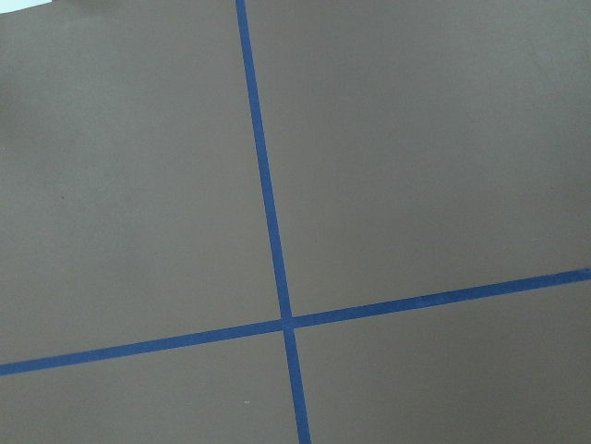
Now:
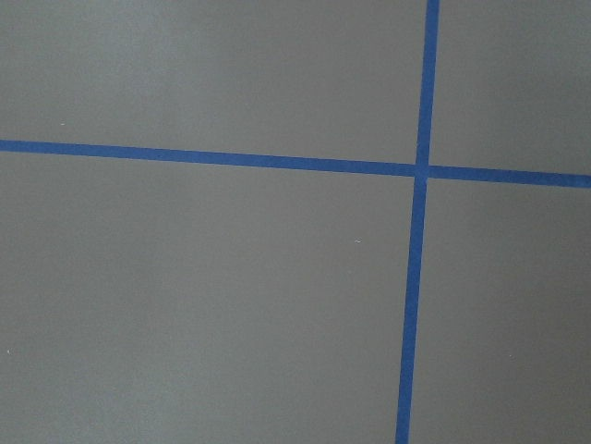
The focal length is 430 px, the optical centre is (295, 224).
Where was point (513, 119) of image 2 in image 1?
[352, 262]
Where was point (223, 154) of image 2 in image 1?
[115, 348]
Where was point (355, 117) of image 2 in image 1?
[223, 289]
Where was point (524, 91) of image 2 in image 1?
[355, 236]
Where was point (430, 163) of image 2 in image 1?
[293, 314]
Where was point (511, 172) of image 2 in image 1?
[361, 307]
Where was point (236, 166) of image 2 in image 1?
[128, 357]
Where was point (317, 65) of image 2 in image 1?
[182, 252]
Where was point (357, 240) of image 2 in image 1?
[247, 401]
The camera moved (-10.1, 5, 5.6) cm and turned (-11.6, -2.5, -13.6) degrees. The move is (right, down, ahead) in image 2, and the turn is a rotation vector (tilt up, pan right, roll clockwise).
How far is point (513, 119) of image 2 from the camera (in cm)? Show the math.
In image 1: (352, 262)
Lens distortion: small
With the camera's turn undone = (352, 262) rotated by (11.6, 2.5, 13.6) degrees = (371, 190)
Disparity in x = 371 - 513 = -142 px
Pixels from centre = 371 - 295 = 76 px
Depth = (focal length · move right - pixels from centre · move ahead) / disparity = (430 · (-10.1) - 76 · 5.6) / (-142) = (-4343 - 425.6) / (-142) = -4768.6 / (-142) = 33.6 cm
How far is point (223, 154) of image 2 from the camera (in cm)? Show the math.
In image 1: (115, 348)
Lens distortion: small
With the camera's turn undone = (115, 348) rotated by (11.6, 2.5, 13.6) degrees = (128, 216)
Disparity in x = 128 - 223 = -95 px
Pixels from centre = 128 - 295 = -167 px
Depth = (focal length · move right - pixels from centre · move ahead) / disparity = (430 · (-10.1) - (-167) · 5.6) / (-95) = (-4343 - (-935.2)) / (-95) = -3407.8 / (-95) = 35.9 cm
